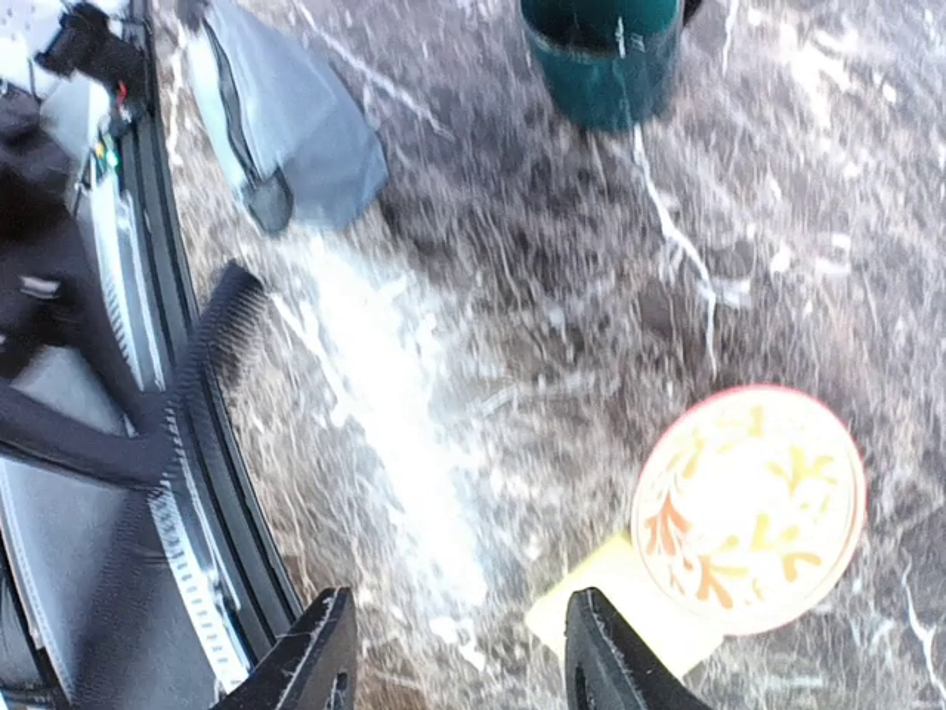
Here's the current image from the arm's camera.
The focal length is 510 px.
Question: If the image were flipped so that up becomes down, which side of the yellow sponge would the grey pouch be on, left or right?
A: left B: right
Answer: A

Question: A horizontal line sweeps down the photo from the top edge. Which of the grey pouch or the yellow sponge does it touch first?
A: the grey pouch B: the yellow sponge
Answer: A

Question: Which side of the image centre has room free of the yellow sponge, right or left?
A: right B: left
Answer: B

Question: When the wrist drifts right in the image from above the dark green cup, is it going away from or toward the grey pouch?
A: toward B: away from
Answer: B

